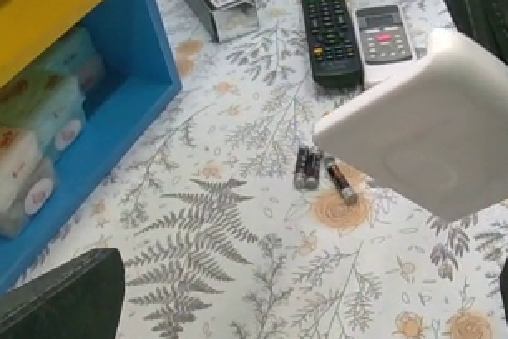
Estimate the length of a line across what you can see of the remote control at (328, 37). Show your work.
Physical size ≈ 4.5 cm
Opposite edges: (307, 42), (353, 32)
Apparent size = √((353 - 307)² + (42 - 32)²) = 47 px
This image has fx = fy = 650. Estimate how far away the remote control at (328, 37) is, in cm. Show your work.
Distance from the camera = focal length × physical size / apparent size = 650 × 4.5 / 47 = 62.2 cm
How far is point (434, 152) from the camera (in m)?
0.129
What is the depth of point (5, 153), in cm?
48.8
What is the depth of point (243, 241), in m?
0.492
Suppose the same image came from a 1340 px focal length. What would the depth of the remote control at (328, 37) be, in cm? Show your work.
Distance from the camera = focal length × physical size / apparent size = 1340 × 4.5 / 47 = 128.3 cm
